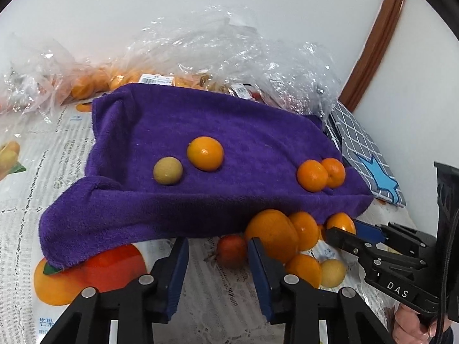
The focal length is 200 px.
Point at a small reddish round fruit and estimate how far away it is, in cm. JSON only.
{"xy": [232, 252], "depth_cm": 12.6}
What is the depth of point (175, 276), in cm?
8.2
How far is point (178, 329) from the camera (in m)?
0.095
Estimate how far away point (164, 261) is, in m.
0.091
